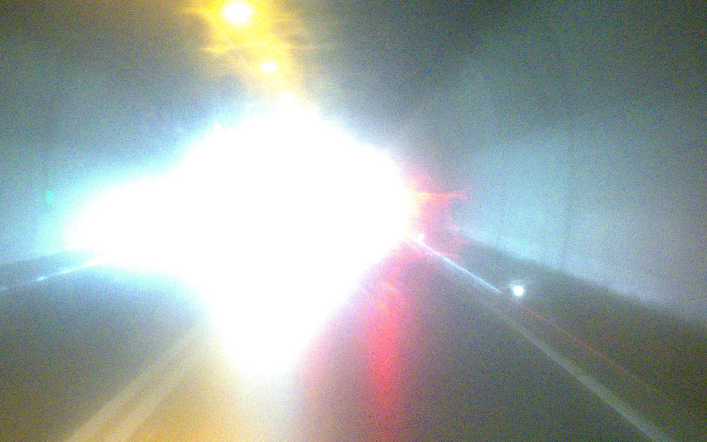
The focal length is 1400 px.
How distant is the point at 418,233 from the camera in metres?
25.8

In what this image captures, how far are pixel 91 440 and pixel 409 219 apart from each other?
57.8ft

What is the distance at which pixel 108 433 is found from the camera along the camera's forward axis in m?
9.04

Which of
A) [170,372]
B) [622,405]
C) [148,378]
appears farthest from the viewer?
[170,372]

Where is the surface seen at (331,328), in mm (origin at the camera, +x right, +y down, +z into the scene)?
(-404, 1969, 25859)

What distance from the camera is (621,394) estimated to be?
10.5 m

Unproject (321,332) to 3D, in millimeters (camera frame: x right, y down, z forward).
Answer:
(-588, 2058, 25925)

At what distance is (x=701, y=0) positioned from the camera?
13.8 metres

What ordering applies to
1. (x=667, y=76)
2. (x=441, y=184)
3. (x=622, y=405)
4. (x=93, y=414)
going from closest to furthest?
1. (x=93, y=414)
2. (x=622, y=405)
3. (x=667, y=76)
4. (x=441, y=184)

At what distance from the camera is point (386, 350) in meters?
25.8

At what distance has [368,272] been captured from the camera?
25836mm

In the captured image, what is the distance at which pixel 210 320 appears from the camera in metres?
16.0

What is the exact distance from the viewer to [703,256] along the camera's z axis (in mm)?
14620

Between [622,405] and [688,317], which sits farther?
[688,317]

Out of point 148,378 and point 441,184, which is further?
point 441,184

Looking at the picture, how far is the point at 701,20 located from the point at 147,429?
7.97 metres

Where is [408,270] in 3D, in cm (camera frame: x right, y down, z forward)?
(102, 91, 2587)

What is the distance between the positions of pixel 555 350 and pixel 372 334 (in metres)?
12.3

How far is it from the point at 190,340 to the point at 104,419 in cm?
496

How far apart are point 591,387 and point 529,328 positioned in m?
4.59

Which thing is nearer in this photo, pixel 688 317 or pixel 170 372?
pixel 170 372

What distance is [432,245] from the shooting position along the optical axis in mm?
25877

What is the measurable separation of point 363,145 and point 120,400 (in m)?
16.3
